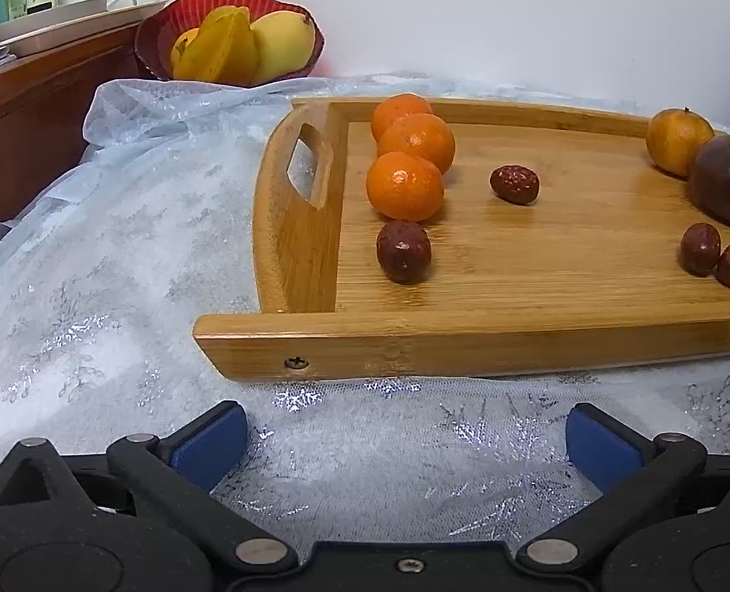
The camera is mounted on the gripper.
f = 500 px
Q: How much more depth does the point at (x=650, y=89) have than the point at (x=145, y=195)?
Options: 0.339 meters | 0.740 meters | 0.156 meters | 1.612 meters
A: 0.339 meters
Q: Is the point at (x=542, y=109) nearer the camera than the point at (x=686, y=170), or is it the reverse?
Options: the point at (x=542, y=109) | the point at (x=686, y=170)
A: the point at (x=686, y=170)
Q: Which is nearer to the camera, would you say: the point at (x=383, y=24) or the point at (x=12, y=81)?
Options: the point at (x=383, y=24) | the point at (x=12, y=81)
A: the point at (x=12, y=81)
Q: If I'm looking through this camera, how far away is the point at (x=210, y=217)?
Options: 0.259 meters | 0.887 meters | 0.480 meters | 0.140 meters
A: 0.259 meters
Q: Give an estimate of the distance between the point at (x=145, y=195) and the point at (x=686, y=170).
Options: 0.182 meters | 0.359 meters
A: 0.359 meters
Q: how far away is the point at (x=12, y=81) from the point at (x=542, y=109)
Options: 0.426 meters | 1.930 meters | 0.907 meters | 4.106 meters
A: 0.426 meters
